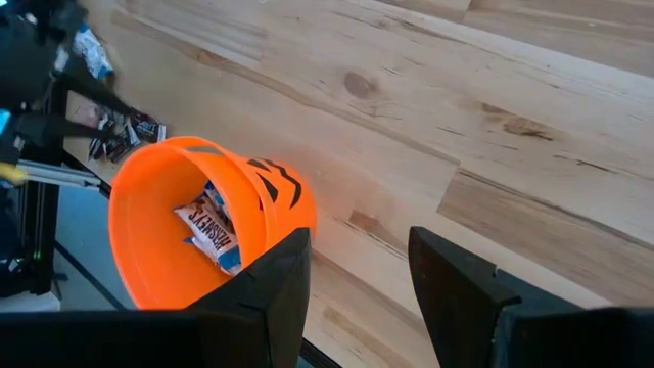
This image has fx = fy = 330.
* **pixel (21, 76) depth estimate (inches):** 10
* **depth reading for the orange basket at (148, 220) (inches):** 11
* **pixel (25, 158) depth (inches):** 19
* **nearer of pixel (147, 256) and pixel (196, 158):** pixel (196, 158)
